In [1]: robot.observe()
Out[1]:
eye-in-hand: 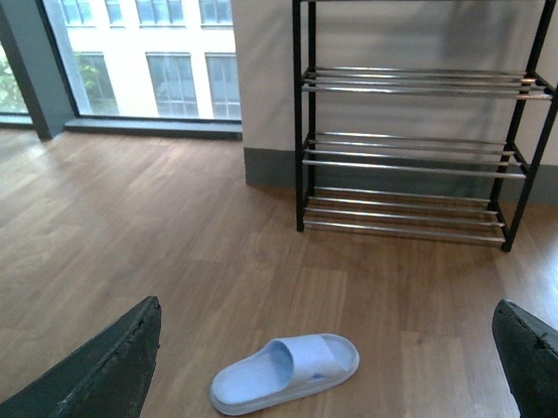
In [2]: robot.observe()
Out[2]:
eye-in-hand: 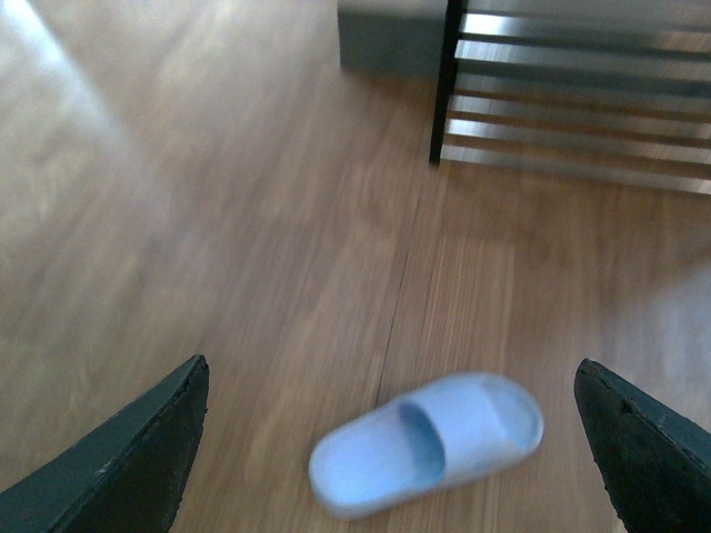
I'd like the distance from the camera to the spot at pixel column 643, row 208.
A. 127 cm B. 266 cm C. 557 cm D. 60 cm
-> D
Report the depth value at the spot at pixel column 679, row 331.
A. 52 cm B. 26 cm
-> A
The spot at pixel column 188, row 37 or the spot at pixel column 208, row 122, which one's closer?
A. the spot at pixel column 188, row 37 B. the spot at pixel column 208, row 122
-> B
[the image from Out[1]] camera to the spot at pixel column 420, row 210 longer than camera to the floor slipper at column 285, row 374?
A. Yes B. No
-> A
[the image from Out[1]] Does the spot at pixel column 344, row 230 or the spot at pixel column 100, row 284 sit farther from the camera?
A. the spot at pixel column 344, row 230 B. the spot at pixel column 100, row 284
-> A
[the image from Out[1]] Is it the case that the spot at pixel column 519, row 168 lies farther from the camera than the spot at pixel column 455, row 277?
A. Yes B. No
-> A
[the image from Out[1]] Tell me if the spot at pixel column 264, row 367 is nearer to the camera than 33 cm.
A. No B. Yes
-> A
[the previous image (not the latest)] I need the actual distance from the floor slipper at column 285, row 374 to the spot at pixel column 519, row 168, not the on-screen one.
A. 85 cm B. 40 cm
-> A
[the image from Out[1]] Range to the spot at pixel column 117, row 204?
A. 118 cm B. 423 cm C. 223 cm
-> A
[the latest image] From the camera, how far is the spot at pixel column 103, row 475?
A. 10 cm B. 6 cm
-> B
